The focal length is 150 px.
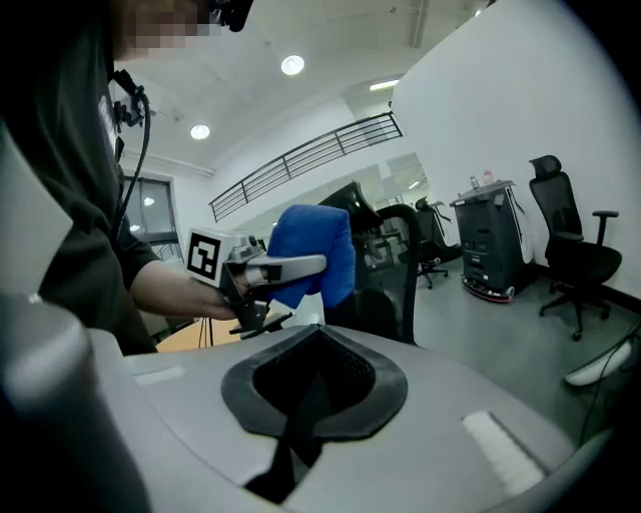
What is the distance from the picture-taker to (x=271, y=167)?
384.0 cm

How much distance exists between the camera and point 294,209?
201mm

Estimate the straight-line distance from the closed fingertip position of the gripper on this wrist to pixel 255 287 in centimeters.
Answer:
11.3

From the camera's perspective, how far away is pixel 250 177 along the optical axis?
4.04 m

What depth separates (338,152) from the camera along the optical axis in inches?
134.46

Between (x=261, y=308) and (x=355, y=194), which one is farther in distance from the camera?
(x=355, y=194)

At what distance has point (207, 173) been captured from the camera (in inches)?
170.02

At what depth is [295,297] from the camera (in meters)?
0.20

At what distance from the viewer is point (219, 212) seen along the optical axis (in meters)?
4.49

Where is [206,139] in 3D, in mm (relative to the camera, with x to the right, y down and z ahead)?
(-3533, -3418, 3365)

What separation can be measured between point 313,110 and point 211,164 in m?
4.00

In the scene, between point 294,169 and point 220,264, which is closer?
point 220,264

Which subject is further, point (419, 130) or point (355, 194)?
point (419, 130)

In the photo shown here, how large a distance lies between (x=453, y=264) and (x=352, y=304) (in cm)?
255.4

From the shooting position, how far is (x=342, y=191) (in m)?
0.53

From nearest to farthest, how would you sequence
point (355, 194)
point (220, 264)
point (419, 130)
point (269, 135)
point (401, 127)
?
point (220, 264) < point (355, 194) < point (419, 130) < point (401, 127) < point (269, 135)

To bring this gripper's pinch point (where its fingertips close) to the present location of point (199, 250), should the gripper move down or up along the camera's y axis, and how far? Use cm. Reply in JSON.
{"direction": "up", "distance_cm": 5.2}

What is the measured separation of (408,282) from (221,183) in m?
5.87

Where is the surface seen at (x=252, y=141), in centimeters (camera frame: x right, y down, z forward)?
(-215.3, -342.5, 392.6)

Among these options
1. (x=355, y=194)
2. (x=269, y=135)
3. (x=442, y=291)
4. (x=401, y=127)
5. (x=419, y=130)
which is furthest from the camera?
(x=269, y=135)

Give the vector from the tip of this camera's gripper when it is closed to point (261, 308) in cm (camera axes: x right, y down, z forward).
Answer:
(-7.6, 2.8, 9.0)

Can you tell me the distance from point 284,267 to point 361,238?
0.41 metres

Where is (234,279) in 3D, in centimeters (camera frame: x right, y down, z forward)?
(-10.6, 3.6, 17.0)

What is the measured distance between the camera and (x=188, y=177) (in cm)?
376.8

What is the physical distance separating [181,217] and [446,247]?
6.46 meters

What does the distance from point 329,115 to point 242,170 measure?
3011 millimetres

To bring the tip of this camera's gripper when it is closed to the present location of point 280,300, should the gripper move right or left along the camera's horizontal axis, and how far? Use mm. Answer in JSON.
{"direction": "left", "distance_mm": 48}
